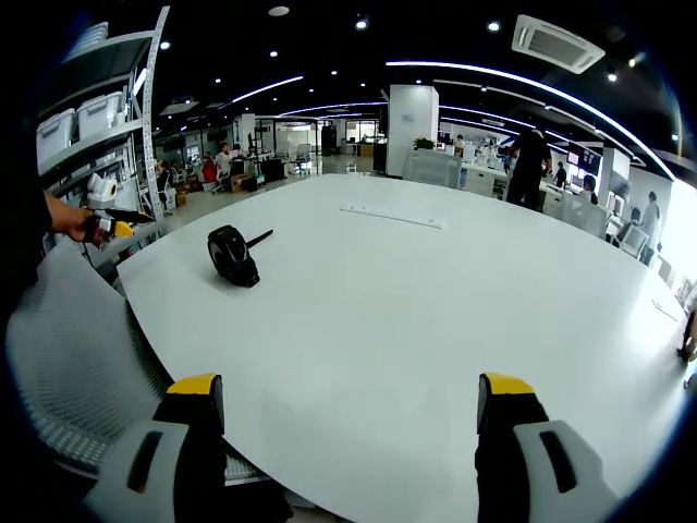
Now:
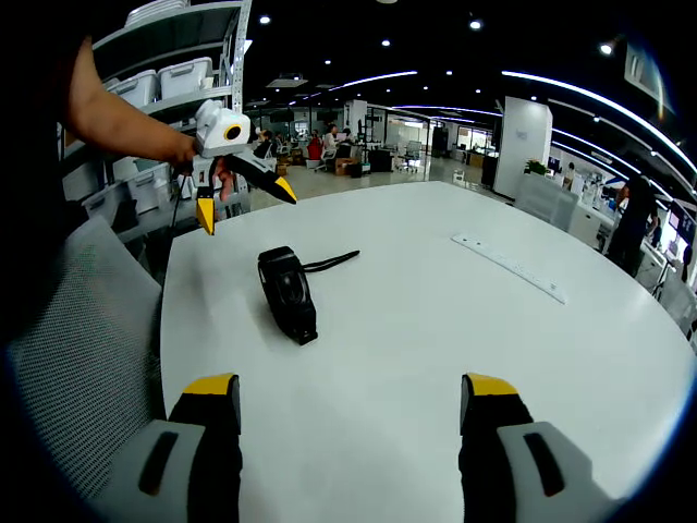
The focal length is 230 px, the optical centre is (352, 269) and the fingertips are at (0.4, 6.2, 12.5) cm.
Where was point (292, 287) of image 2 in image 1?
[239, 245]
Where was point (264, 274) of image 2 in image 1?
[216, 244]
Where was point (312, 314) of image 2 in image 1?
[254, 266]
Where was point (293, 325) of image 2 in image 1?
[243, 275]
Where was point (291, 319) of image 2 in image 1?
[241, 270]
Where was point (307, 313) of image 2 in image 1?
[251, 265]
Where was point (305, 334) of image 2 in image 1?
[252, 277]
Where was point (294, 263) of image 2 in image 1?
[236, 232]
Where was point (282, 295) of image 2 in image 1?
[233, 254]
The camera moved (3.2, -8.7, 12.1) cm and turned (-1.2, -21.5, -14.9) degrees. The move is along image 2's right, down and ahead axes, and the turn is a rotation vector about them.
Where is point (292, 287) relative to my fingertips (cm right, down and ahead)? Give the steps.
In image 1: (239, 245)
Lens distortion: too large to triangulate
Estimated depth ≈ 23.1 cm
Right of the camera = (x - centre x) * depth / focal length = (292 - 352) * 23.1 / 230 = -6.0 cm
Down from the camera = (y - centre y) * depth / focal length = (287 - 269) * 23.1 / 230 = 1.8 cm
Offset = (right, down, depth) - fingertips = (-6.0, 1.8, 23.1) - (0.4, 6.2, 12.5) = (-6.4, -4.4, 10.6) cm
Between the fingers? no
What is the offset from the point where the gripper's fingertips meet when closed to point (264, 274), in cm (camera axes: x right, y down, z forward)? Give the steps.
In image 1: (216, 244)
Lens distortion: too large to triangulate
Estimated depth ≈ 23.8 cm
Right of the camera ≈ -9.6 cm
Down from the camera ≈ 0.5 cm
Offset = (right, down, depth) - fingertips = (-9.6, 0.5, 23.8) - (0.4, 6.2, 12.5) = (-10.0, -5.7, 11.3) cm
Between the fingers? no
